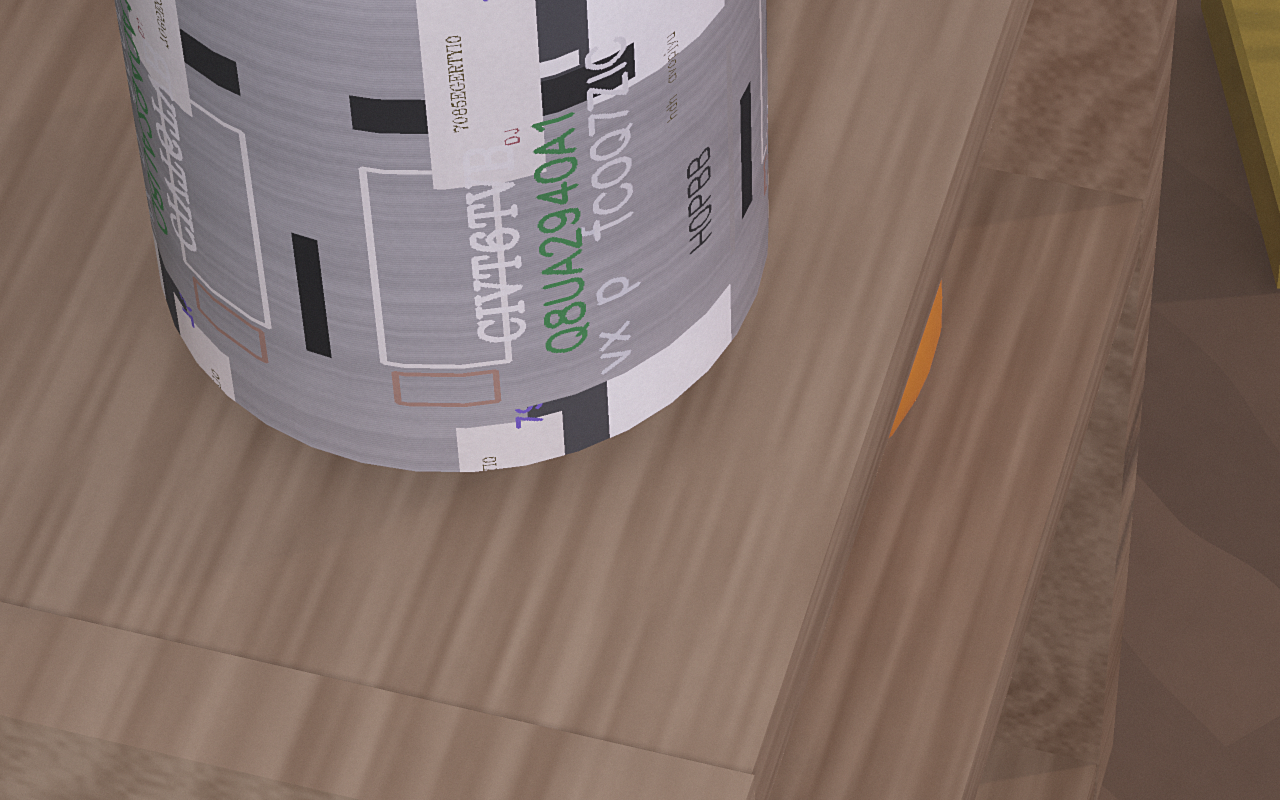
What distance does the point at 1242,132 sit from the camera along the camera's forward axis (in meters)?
1.24

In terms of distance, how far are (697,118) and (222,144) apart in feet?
0.20

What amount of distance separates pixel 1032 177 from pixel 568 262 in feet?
1.11

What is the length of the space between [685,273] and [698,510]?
3.5 cm

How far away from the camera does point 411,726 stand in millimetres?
642

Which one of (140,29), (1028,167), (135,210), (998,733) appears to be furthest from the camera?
(998,733)

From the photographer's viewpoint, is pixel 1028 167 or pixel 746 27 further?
pixel 1028 167

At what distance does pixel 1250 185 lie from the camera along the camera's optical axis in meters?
1.23

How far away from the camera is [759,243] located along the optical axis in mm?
673

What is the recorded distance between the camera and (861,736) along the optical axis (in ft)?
2.88

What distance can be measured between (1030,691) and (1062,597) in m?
0.04

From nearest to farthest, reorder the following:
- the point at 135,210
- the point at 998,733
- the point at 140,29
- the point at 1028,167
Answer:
the point at 140,29 < the point at 135,210 < the point at 1028,167 < the point at 998,733

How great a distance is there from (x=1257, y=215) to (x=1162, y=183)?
27mm

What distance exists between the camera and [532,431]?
656 millimetres

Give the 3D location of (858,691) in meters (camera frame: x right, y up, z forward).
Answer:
(0.040, -0.053, 0.884)

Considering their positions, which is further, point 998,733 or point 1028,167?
point 998,733

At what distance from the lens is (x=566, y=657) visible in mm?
648

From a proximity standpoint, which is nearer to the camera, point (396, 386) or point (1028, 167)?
point (396, 386)

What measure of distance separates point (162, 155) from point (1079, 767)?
50.9cm

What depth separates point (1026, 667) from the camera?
1088 millimetres

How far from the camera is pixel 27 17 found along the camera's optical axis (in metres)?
0.72

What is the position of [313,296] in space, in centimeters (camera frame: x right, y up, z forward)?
(-4.3, 1.4, 63.7)

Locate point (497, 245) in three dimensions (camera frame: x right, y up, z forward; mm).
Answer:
(-18, 20, 624)
